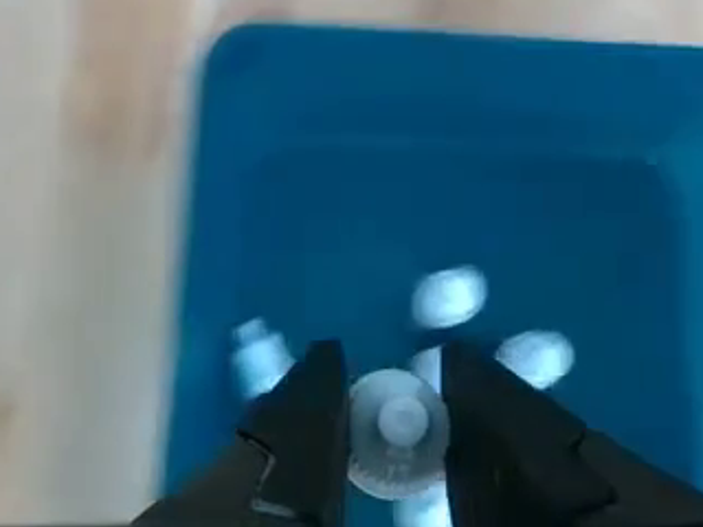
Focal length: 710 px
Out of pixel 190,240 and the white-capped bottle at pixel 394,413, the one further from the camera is pixel 190,240.
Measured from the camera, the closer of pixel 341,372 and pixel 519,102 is pixel 341,372.
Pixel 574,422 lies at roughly 78 millimetres from the camera.
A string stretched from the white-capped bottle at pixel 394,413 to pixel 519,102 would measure 175 millimetres.
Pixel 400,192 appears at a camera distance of 266 millimetres.
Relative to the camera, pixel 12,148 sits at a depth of 267 millimetres.
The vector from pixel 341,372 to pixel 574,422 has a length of 30 millimetres.
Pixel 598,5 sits 288 millimetres from the camera.
